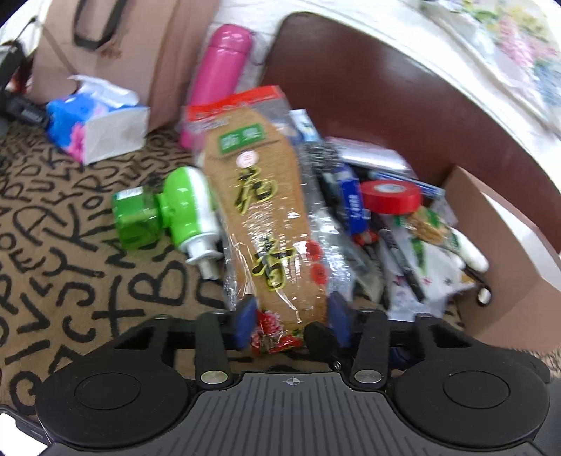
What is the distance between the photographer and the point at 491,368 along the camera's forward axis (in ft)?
0.168

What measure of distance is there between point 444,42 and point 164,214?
1.562 ft

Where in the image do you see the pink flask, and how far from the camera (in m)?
[221,77], 0.312 m

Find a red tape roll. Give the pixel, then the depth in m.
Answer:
[391, 196], 0.260 m

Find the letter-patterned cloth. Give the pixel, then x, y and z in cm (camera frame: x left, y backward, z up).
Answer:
(70,246), at (17.7, -15.5, -0.6)

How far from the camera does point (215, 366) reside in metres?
0.065

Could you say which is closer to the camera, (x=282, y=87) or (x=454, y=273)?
(x=454, y=273)

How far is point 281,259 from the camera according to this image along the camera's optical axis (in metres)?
0.171

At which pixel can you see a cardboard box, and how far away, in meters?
(505, 253), 0.229 meters

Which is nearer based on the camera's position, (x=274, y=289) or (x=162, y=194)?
(x=274, y=289)

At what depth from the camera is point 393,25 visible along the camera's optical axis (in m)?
0.286

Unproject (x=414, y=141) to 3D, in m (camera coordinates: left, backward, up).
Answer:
(-0.203, -0.376, 0.160)

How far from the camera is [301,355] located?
0.169 m

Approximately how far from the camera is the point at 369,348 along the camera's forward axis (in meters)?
0.074

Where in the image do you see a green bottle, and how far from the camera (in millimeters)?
[168, 214], 183 millimeters

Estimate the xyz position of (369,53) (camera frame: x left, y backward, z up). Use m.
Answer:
(-0.117, -0.309, 0.277)

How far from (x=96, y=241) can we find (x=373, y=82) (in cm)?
40.6

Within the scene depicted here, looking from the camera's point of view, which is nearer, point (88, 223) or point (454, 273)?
point (88, 223)

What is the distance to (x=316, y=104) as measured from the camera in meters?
0.366

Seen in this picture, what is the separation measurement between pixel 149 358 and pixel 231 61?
376mm

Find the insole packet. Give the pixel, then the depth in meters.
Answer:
[270, 218], 0.184 meters

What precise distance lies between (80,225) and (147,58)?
234 millimetres

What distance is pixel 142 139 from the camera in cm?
29.0
